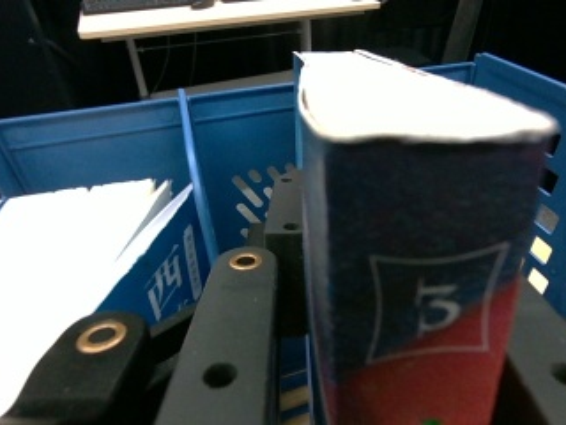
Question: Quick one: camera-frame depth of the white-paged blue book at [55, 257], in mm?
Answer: It's about 137 millimeters away.

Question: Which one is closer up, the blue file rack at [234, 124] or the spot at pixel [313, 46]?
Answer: I'd say the blue file rack at [234, 124].

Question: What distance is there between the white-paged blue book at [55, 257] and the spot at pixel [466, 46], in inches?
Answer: Best guess: 49.9 inches.

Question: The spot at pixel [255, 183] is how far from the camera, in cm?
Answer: 22.6 centimeters, roughly.

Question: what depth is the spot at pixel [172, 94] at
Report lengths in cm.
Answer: I'd estimate 174.8 centimeters.

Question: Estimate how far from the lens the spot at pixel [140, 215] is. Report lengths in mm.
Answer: About 155 millimeters from the camera.

